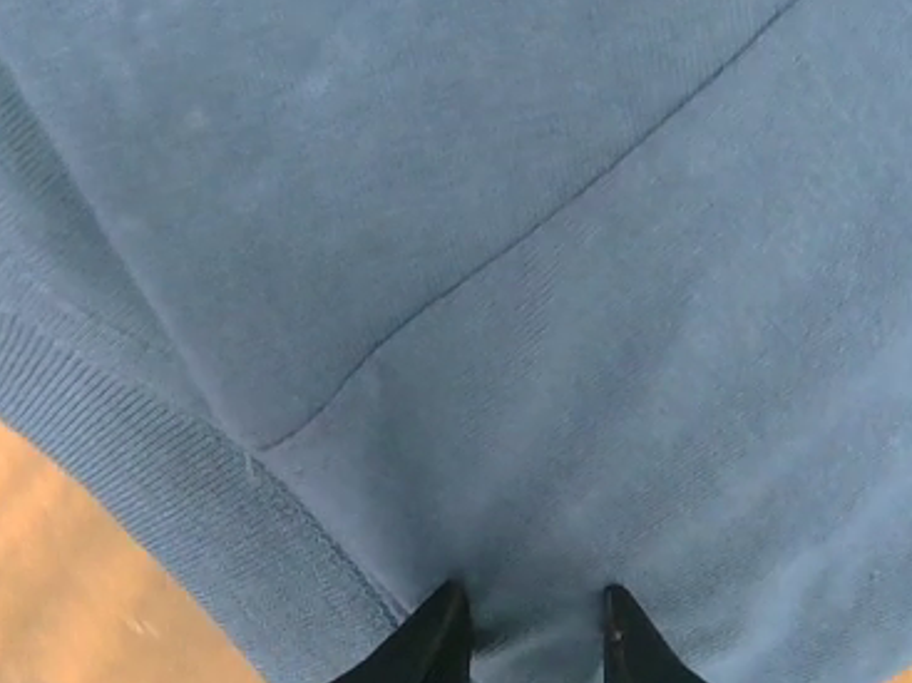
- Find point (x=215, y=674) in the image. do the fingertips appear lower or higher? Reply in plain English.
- In the image, the fingertips appear higher than point (x=215, y=674).
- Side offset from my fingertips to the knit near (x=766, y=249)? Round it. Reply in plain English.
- Maybe 3cm to the right.
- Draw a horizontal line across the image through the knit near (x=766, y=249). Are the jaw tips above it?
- No.
